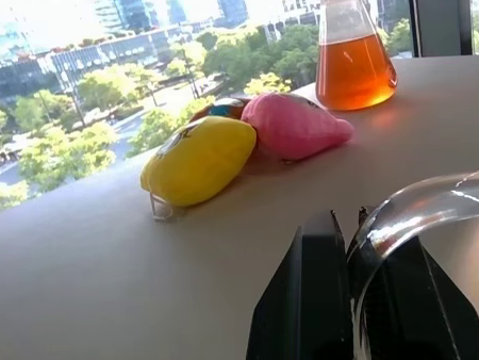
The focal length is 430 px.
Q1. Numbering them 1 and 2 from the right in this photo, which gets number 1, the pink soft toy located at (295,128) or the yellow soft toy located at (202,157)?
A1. the pink soft toy

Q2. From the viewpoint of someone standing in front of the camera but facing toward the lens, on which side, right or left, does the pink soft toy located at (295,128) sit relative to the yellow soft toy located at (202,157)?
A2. left

